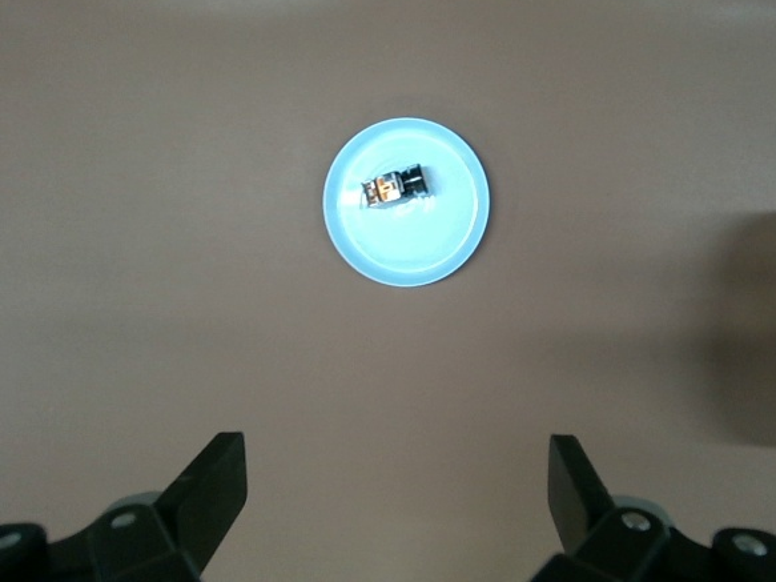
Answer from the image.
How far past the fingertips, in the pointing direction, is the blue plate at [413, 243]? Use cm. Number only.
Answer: 42.7
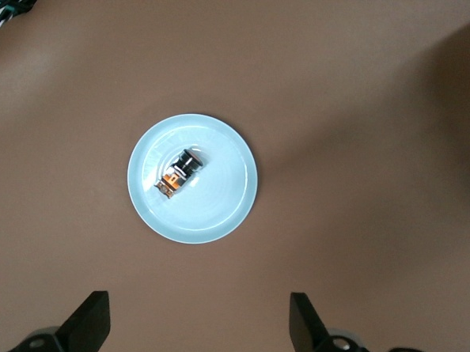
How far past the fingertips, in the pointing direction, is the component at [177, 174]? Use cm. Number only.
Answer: 25.5
